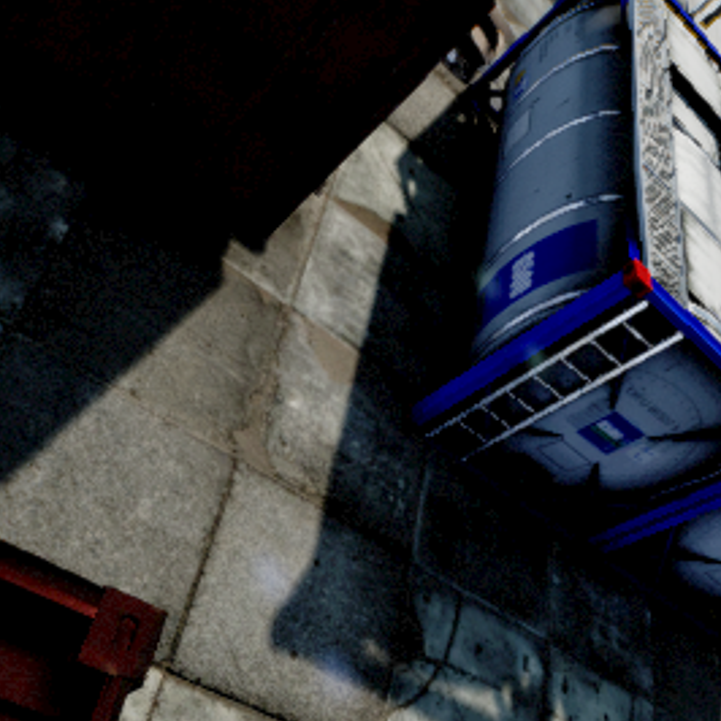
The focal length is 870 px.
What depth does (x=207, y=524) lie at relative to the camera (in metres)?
7.03

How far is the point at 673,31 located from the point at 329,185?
521cm

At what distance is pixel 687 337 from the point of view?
24.8 ft

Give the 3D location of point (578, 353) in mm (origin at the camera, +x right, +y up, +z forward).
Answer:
(2080, 34, 8125)

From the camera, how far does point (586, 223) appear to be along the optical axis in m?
8.77

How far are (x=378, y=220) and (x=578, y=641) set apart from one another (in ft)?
17.8

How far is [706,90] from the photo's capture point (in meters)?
11.4

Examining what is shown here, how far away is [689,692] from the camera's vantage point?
33.3ft

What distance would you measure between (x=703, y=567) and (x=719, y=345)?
366cm

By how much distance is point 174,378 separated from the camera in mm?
7560

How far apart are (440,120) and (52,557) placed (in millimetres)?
8849

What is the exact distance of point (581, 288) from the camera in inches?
319

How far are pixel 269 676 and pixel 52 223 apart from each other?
4121 mm

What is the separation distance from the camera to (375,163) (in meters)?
11.2

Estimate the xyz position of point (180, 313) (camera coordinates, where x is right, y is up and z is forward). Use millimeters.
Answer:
(-1579, 377, 7955)

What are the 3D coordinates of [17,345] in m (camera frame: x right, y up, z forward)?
(-2.56, 0.07, 6.79)

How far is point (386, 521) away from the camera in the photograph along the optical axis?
27.2ft
